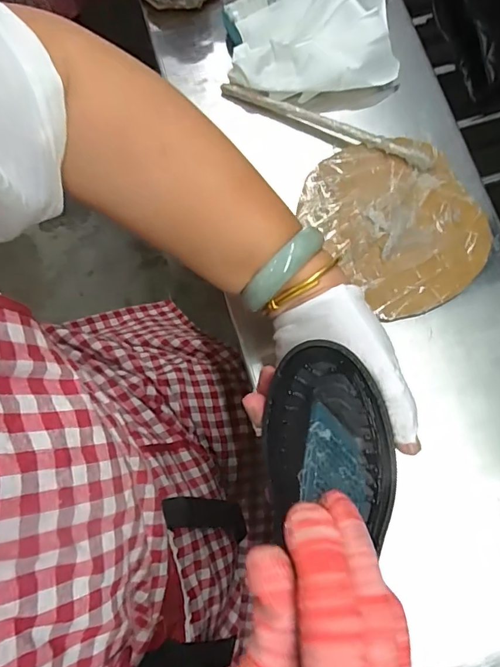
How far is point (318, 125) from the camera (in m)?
0.40
